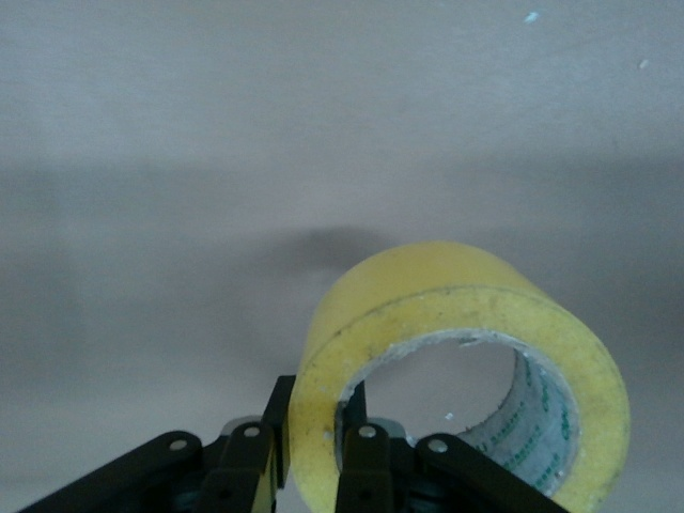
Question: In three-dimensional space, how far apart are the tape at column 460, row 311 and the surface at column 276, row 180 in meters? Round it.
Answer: The 3D distance between the tape at column 460, row 311 and the surface at column 276, row 180 comes to 0.16m.

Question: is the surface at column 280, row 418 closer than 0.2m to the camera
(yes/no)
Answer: Yes.

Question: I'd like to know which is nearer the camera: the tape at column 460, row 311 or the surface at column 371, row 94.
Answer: Of the surface at column 371, row 94 and the tape at column 460, row 311, the one nearer the lens is the tape at column 460, row 311.

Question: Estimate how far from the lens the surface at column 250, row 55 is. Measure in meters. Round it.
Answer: The photo places the surface at column 250, row 55 at a depth of 0.22m.

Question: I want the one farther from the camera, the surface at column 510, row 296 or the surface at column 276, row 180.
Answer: Of the two, the surface at column 510, row 296 and the surface at column 276, row 180, the farther is the surface at column 276, row 180.

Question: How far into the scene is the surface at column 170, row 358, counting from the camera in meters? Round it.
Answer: In camera coordinates, the surface at column 170, row 358 has a depth of 0.27m.

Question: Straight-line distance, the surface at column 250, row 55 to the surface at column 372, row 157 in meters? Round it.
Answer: Between the surface at column 250, row 55 and the surface at column 372, row 157, the distance is 0.09m.

